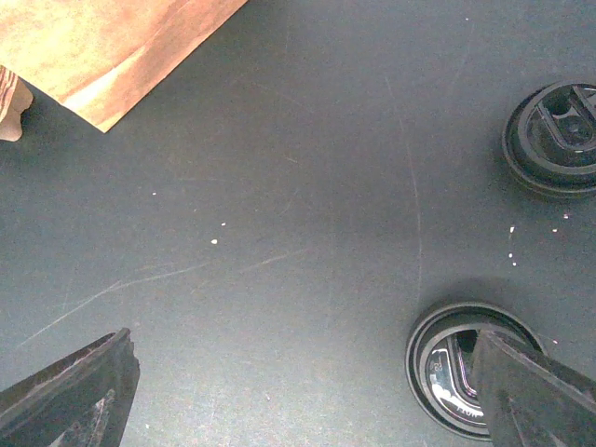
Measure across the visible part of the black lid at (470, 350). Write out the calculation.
Physical span ≈ 8.6 cm
Edges: (431, 417), (497, 306)
Span in the image = √((497 − 431)² + (417 − 306)²) = 129 px
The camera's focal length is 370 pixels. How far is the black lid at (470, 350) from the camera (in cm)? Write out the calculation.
Depth = focal length × physical span / span in the image = 370 × 8.6 / 129 = 24.7 cm
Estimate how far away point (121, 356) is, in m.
0.088
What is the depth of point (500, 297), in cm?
27.5
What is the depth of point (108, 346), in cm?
8.4
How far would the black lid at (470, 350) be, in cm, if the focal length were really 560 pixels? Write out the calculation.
Depth = focal length × physical span / span in the image = 560 × 8.6 / 129 = 37.3 cm
